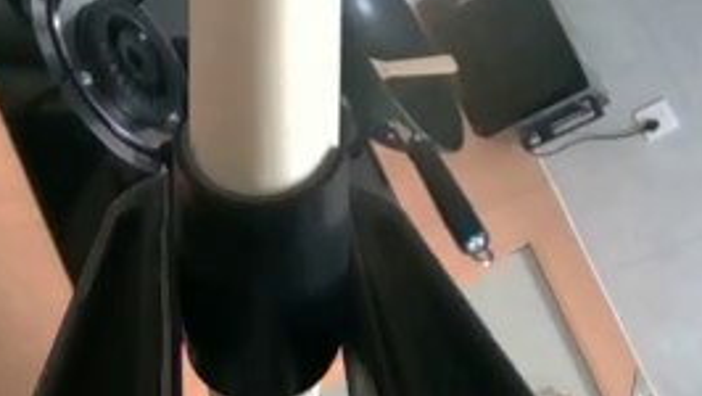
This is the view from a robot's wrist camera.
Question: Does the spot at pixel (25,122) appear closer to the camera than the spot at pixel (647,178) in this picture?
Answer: yes

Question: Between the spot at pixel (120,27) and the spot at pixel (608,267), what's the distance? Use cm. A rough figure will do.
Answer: 150

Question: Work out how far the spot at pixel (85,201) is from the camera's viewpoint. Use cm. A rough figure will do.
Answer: 59

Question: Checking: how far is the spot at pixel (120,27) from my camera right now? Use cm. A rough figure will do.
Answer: 71

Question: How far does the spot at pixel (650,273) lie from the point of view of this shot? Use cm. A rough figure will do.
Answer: 195

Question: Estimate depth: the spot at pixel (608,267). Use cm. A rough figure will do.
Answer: 197

